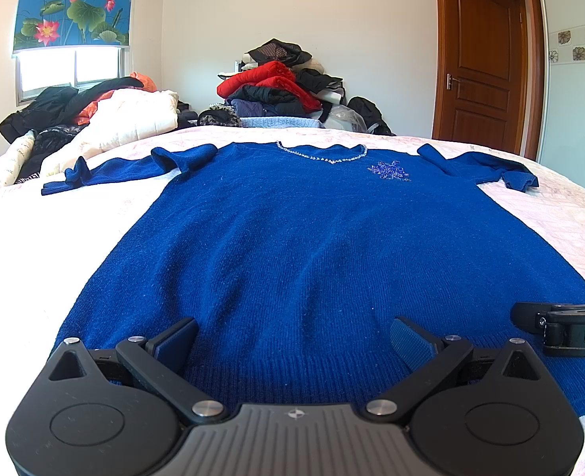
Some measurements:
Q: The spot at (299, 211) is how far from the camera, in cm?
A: 26.3 centimetres, roughly.
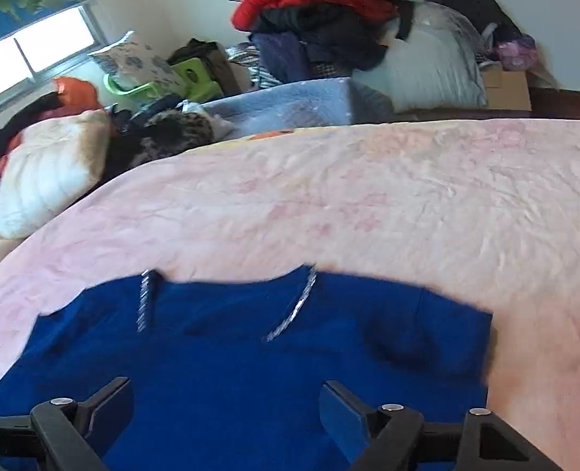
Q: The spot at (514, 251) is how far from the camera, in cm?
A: 28.2 centimetres, roughly.
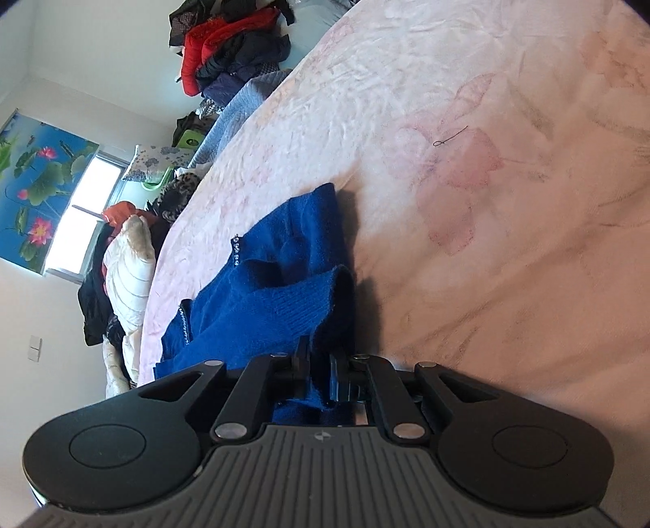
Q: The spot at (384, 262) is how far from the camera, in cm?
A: 15.1 centimetres, roughly.
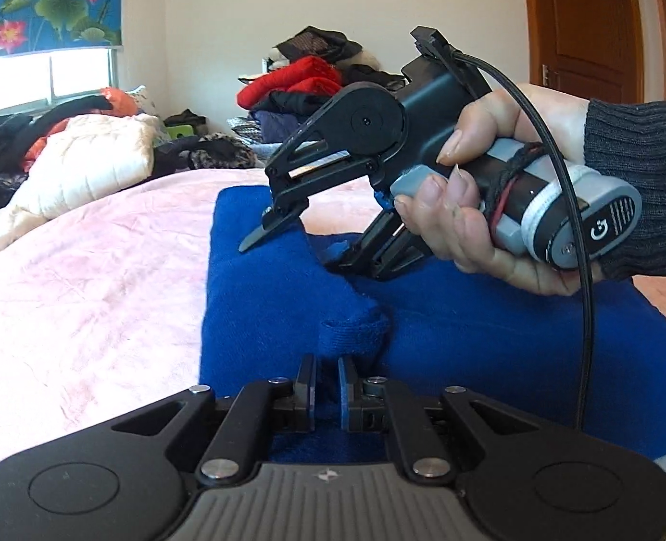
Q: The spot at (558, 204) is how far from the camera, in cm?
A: 10.8 centimetres, roughly.
